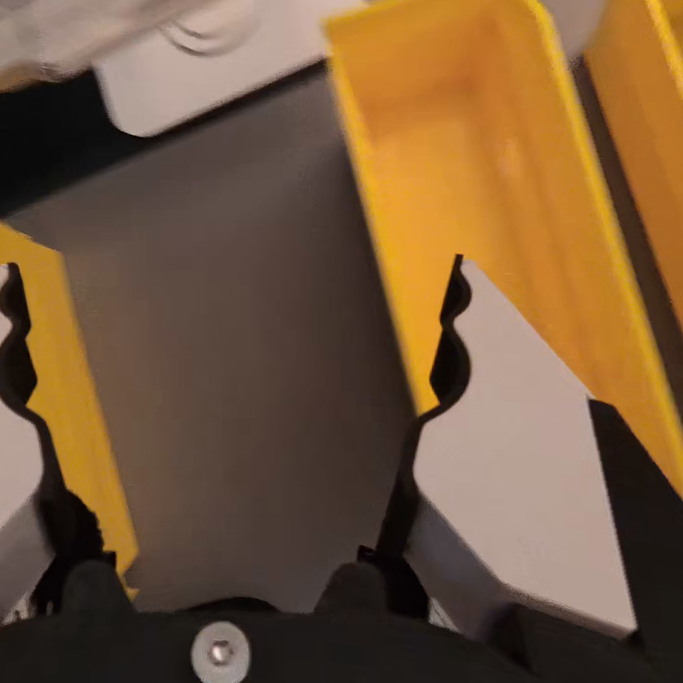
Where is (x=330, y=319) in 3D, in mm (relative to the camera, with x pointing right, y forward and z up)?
(-14, 403, 19)

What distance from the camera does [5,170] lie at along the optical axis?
1.349 ft

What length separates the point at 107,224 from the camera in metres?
0.409

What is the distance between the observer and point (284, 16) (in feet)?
1.300

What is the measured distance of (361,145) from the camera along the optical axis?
0.906ft

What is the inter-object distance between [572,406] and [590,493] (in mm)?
17

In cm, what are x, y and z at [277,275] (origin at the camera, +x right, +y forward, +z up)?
(-5.5, 40.4, 5.4)

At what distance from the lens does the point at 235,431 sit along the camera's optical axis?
40.7cm

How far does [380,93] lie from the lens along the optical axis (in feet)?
1.150

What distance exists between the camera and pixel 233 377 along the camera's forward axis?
1.334 ft

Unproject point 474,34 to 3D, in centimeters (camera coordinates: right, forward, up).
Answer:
(7.6, 31.8, 18.7)

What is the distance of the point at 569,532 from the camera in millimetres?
74

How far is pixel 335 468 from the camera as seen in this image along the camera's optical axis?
40.5 cm

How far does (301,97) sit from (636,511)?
1.299 feet
